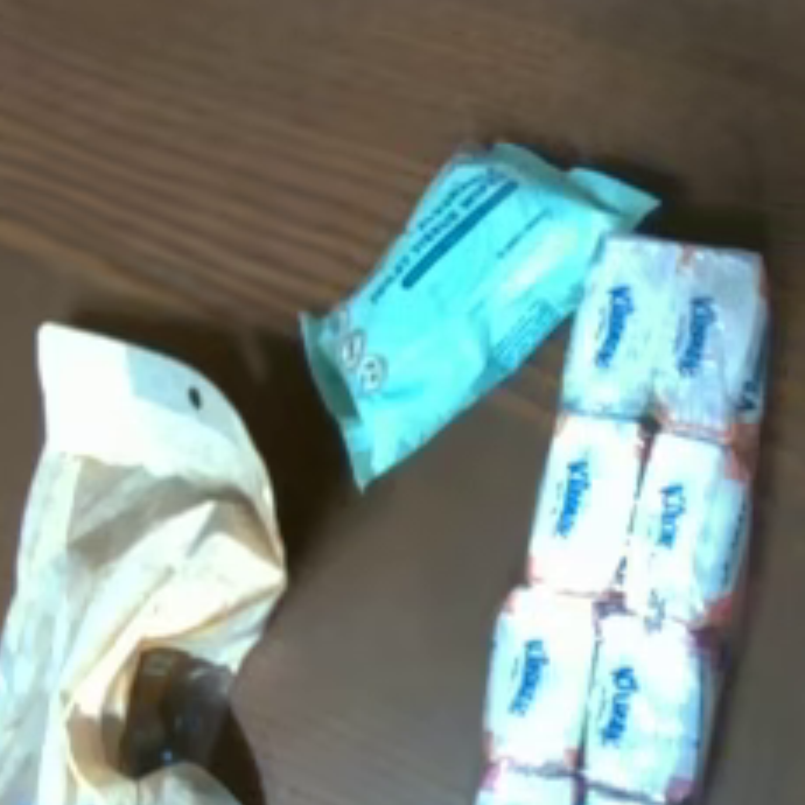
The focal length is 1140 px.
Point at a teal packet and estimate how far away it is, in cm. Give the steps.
Position in the image: (453, 281)
Edges: (396, 237), (523, 358)
Size in pixels = sqrt((523 - 396)^2 + (358 - 237)^2) = 175 px
Physical size ≈ 5.7 cm
Distance from the camera = focal length * physical size / size in pixels = 1140 * 5.7 / 175 = 37.1 cm
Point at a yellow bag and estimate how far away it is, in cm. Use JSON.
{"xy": [110, 708], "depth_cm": 37.1}
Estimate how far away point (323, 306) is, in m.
0.420
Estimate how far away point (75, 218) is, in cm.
43.3
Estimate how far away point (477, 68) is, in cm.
42.1
